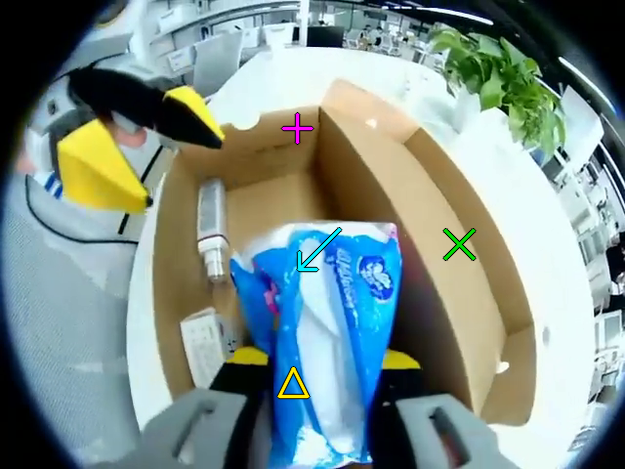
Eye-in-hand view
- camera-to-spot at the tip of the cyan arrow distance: 0.078 m
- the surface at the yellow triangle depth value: 0.061 m
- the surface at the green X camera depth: 0.161 m
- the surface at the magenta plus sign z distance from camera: 0.186 m
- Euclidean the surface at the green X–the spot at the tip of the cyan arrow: 0.161 m
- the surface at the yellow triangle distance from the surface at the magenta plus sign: 0.214 m
